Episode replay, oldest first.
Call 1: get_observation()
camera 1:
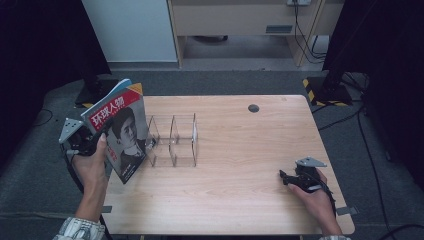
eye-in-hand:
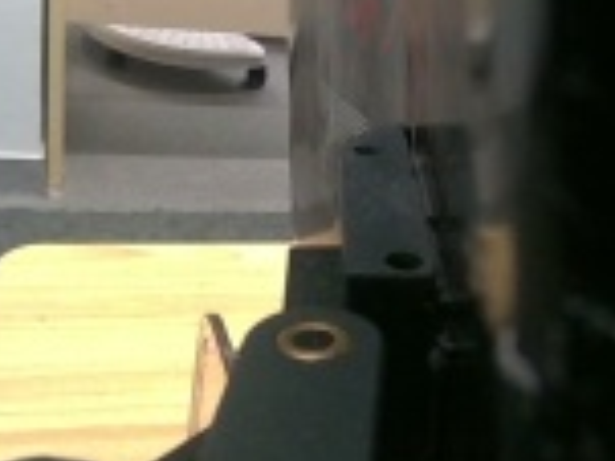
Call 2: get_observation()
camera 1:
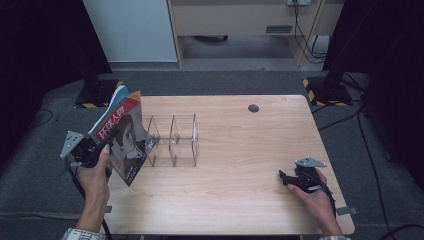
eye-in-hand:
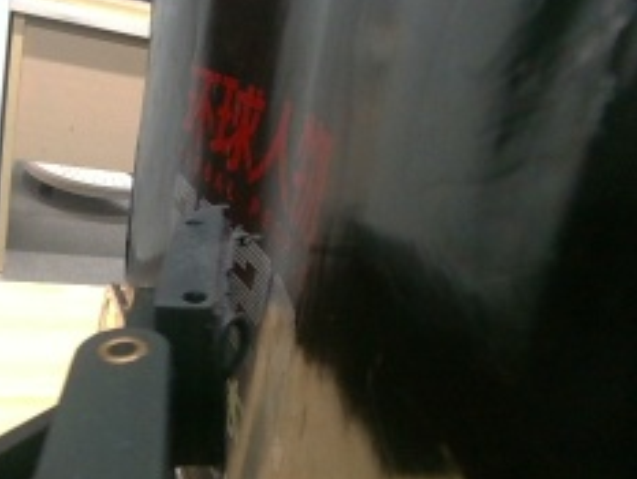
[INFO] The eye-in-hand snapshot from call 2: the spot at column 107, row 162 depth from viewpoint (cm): 151
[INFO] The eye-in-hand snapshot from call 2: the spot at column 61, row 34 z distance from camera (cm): 132
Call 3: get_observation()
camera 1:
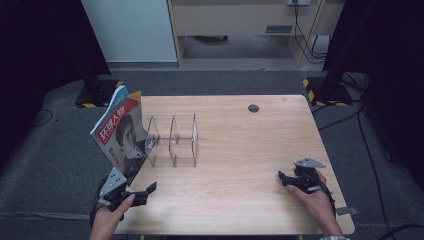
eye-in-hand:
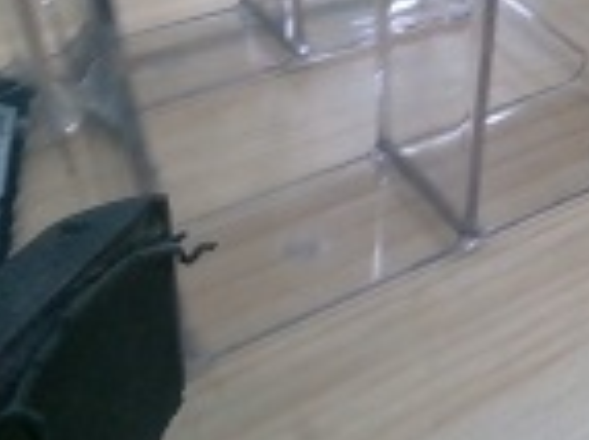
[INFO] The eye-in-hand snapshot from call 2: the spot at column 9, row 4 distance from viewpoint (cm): 124
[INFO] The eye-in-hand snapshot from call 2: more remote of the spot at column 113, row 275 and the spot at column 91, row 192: spot at column 91, row 192
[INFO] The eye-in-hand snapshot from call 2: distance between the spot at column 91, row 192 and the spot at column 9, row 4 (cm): 81
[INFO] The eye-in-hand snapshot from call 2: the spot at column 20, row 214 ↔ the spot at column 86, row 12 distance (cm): 79
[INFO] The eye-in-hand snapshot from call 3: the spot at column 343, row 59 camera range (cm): 31
